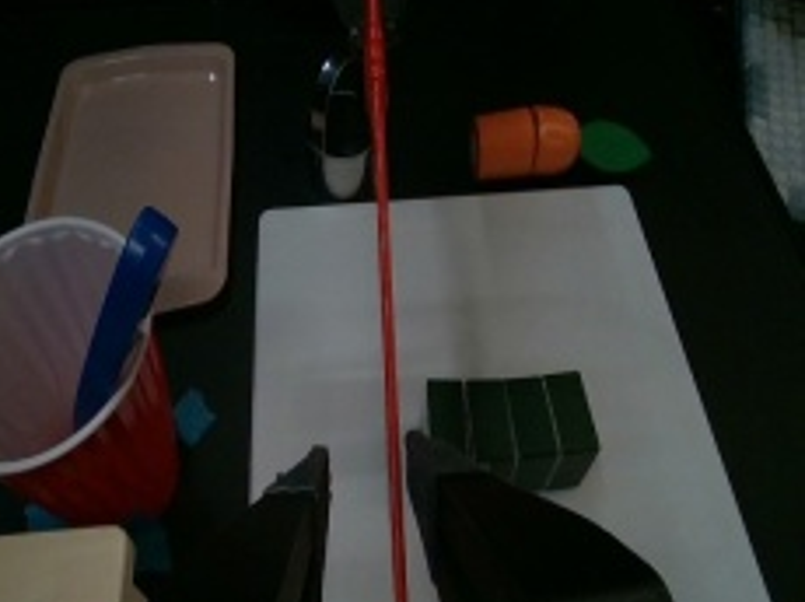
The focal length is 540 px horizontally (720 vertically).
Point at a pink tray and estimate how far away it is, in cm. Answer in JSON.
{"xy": [138, 134], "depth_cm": 45.4}
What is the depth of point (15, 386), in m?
0.272
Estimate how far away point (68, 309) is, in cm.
27.9
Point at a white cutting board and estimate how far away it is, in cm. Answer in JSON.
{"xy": [470, 295], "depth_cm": 38.4}
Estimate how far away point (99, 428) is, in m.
0.227
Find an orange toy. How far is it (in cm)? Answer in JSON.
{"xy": [530, 141], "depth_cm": 40.6}
